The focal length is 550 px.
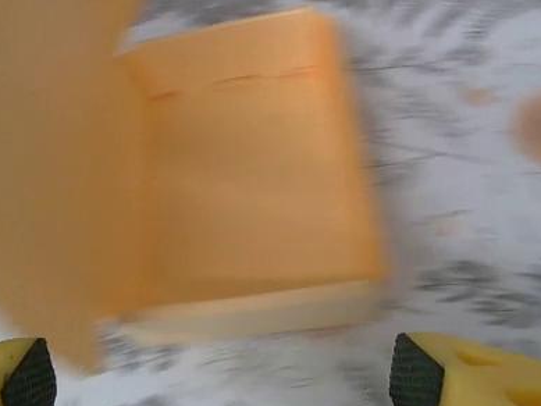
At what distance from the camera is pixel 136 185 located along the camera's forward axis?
27.0 cm

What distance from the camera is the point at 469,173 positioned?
0.26 meters

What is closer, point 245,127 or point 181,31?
point 245,127

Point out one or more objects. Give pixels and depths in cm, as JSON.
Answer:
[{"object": "open box", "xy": [248, 189], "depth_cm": 27.5}]

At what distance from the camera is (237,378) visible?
0.23 meters

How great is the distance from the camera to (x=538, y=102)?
0.28 metres

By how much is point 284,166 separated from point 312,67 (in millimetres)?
63

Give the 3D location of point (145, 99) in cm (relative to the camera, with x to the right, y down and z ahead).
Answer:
(-7.3, -6.0, 30.8)

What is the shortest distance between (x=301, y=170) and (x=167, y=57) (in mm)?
96

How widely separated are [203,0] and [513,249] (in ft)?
0.79

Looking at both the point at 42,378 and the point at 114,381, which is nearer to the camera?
the point at 42,378

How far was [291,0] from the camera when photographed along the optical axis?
0.34 meters

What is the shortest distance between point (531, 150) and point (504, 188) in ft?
0.08

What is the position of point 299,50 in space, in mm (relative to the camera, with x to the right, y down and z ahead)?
(16, -83, 292)

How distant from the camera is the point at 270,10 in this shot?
0.34 meters

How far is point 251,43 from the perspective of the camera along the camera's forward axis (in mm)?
289

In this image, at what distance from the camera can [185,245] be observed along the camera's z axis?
0.27 metres

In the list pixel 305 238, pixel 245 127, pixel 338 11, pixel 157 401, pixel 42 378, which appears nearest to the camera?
pixel 42 378
